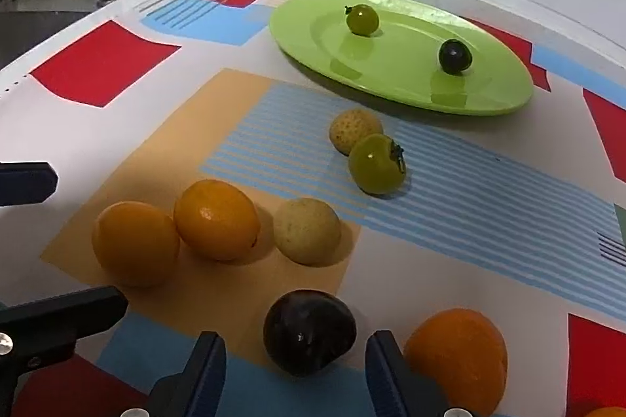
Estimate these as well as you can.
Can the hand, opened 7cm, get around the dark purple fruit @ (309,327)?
Yep.
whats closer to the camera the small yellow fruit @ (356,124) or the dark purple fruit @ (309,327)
The dark purple fruit.
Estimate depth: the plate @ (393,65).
28cm.
